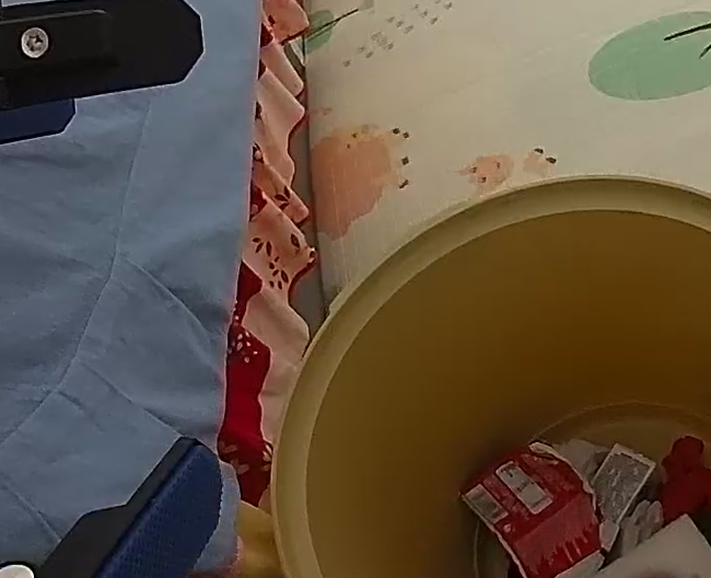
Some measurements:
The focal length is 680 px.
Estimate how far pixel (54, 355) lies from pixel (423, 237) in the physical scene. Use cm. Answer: approx 20.7 centimetres
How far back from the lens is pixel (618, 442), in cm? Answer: Pixel (618, 442) sits about 48.9 centimetres away.
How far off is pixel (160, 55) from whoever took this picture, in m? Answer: Around 0.121 metres.
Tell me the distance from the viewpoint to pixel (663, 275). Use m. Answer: It's about 0.355 metres away.
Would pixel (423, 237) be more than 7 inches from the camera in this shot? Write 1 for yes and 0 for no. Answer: 1
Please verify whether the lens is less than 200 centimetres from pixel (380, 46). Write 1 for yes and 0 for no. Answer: 1
